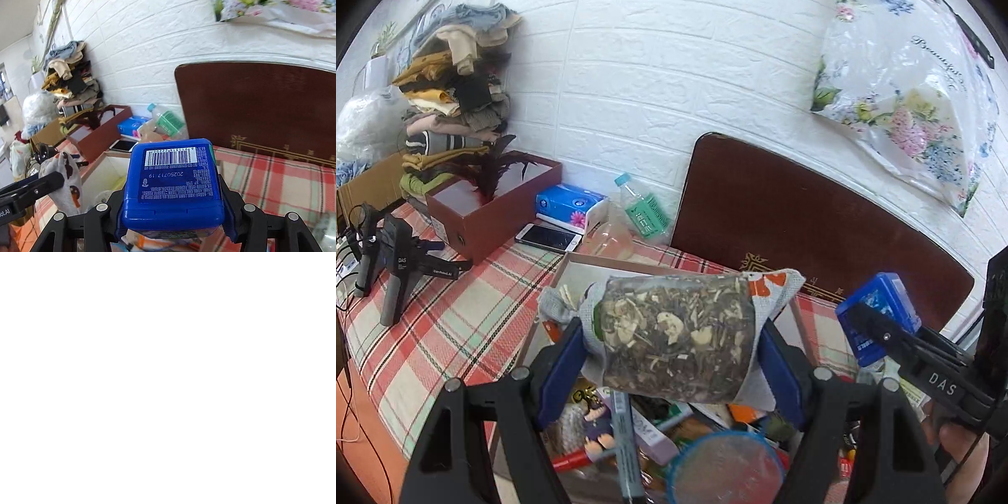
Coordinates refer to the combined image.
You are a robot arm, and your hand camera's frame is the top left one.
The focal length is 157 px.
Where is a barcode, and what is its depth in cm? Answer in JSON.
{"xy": [171, 157], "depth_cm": 9.5}
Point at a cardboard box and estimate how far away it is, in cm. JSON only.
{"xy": [116, 153], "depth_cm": 36.5}
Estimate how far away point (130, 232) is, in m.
0.202
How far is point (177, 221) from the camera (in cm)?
7.1
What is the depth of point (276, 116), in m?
0.314
